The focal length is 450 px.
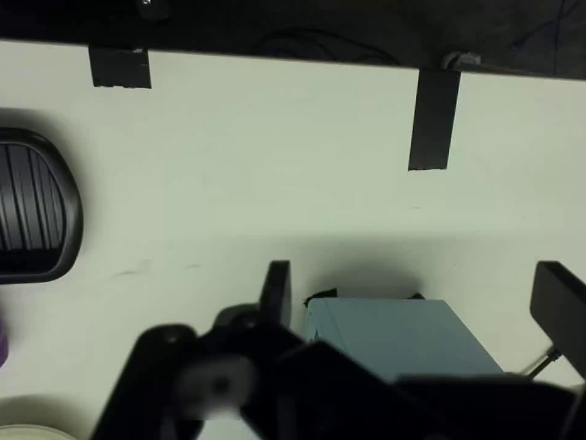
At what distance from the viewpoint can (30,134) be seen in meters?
0.409

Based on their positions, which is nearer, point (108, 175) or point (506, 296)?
point (108, 175)

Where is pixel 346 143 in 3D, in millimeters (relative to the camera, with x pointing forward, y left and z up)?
(481, -58, 82)

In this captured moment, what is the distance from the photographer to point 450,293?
0.599 metres

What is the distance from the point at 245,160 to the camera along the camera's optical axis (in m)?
0.468

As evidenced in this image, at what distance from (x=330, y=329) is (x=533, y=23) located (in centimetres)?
124.5

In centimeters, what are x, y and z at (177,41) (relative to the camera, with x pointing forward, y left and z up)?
(111.9, 28.0, 43.7)

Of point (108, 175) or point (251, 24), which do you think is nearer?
point (108, 175)

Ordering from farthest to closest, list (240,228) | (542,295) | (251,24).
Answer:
(251,24) > (240,228) > (542,295)

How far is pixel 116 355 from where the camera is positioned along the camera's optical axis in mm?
538

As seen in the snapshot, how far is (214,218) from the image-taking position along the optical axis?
1.604 ft

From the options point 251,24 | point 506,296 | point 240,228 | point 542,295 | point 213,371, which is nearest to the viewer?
point 213,371

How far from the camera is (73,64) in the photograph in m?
0.405

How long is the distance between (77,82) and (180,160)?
110 mm

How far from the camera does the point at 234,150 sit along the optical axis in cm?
46.2

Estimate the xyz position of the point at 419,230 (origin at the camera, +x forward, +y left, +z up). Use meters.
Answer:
(0.545, -0.157, -0.013)

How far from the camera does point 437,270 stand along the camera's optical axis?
1.897ft

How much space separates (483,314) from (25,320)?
1.884 ft

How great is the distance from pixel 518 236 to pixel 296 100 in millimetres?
354

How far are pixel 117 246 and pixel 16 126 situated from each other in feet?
0.471

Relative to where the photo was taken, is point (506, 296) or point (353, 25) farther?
point (353, 25)

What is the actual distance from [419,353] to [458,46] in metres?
1.084

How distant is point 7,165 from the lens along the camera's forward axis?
42.3 centimetres
